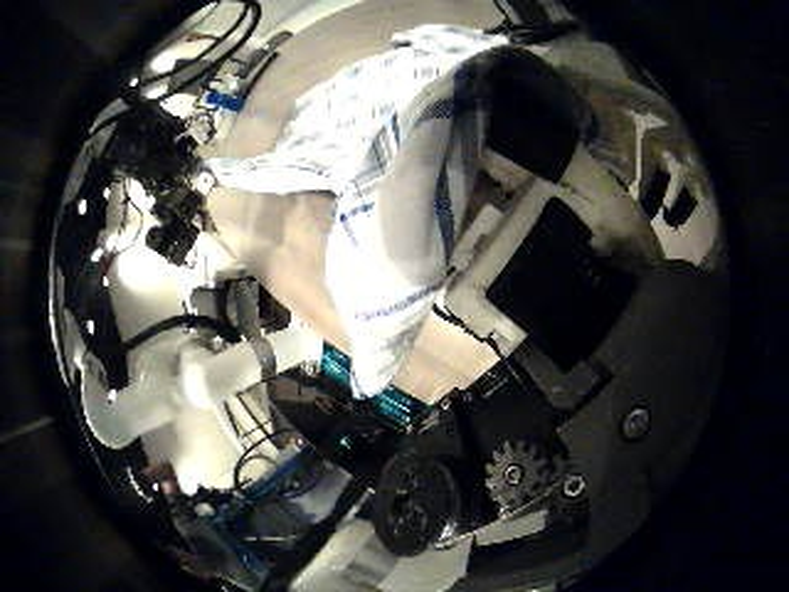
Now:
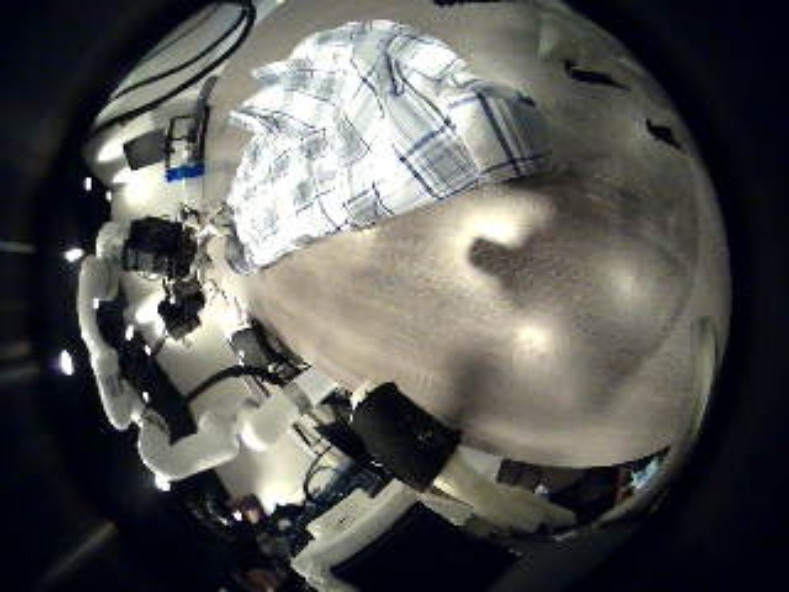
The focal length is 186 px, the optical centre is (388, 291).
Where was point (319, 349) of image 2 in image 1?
[322, 293]
